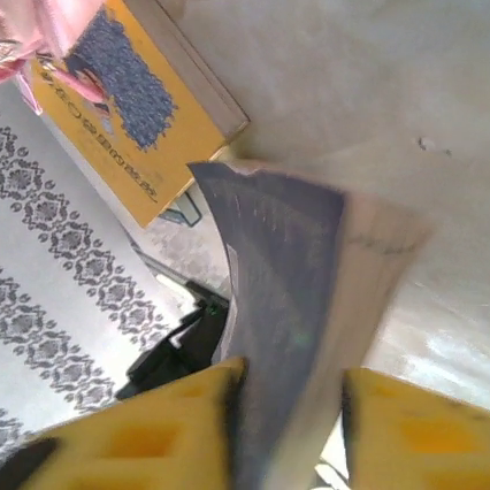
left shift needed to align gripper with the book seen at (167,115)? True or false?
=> True
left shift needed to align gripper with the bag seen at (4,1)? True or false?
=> True
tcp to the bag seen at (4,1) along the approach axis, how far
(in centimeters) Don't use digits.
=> Twelve centimetres
